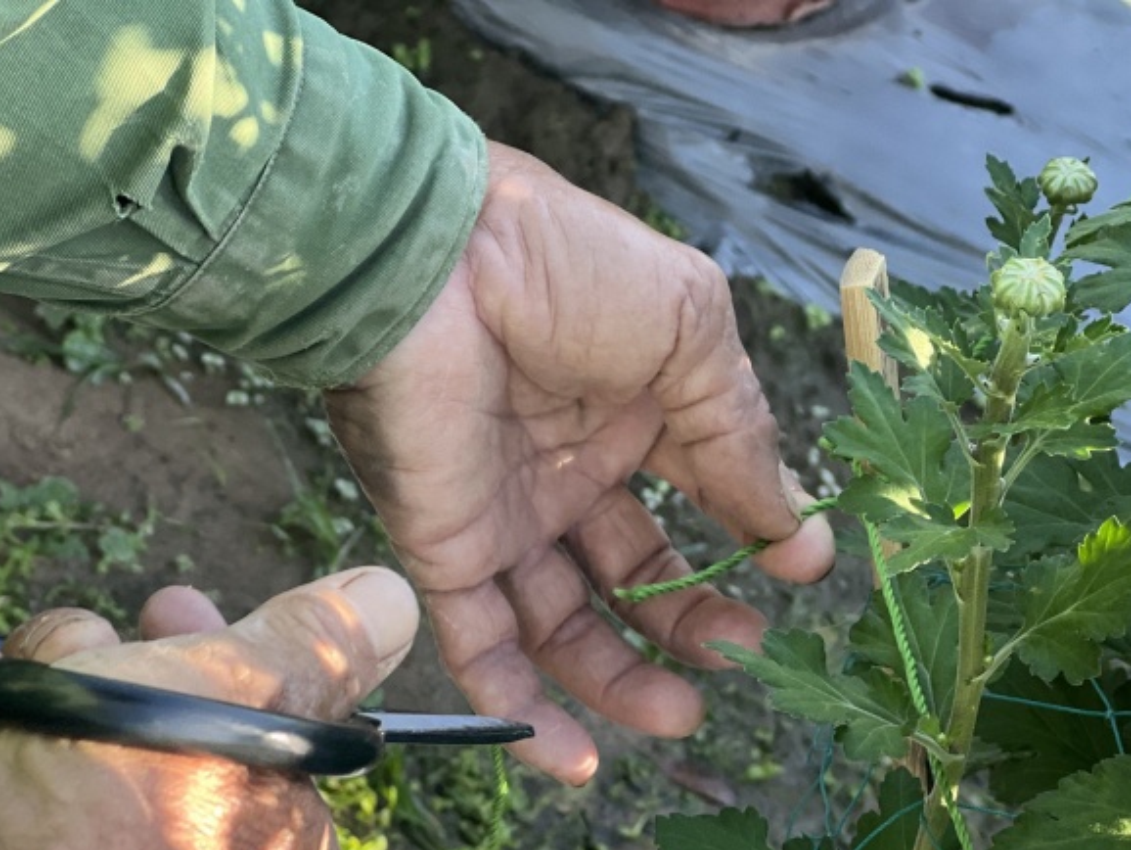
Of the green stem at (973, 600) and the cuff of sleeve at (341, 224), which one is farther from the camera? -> The cuff of sleeve.
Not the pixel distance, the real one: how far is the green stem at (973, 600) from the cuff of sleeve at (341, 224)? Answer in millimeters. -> Approximately 273 mm.
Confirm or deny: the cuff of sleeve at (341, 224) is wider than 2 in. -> Yes
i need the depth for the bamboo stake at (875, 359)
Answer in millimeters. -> The depth is 660 mm.
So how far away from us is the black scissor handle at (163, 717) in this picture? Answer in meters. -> Somewhere near 0.599 m.
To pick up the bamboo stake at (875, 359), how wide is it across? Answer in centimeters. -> 1.4 cm or so.
